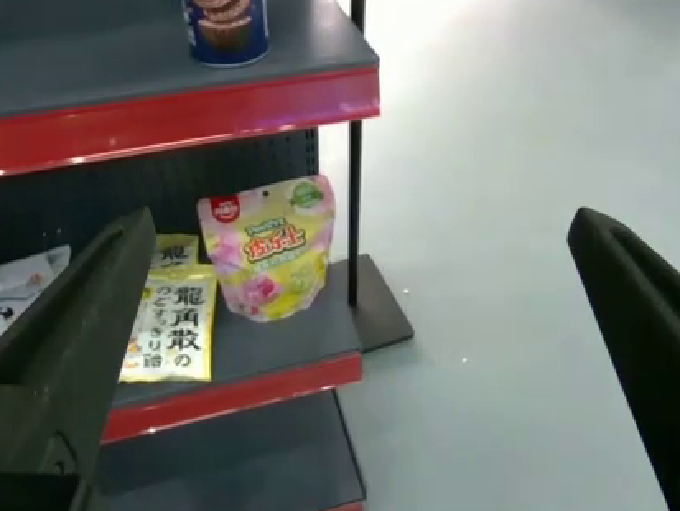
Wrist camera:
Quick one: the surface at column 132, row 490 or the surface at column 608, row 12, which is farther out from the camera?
surface at column 608, row 12
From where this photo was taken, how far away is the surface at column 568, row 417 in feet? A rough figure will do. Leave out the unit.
4
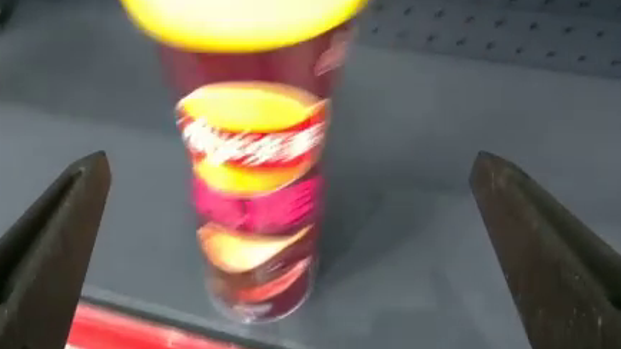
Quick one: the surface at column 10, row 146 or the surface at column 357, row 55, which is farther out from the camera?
surface at column 357, row 55
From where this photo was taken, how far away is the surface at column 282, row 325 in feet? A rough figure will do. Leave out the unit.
1
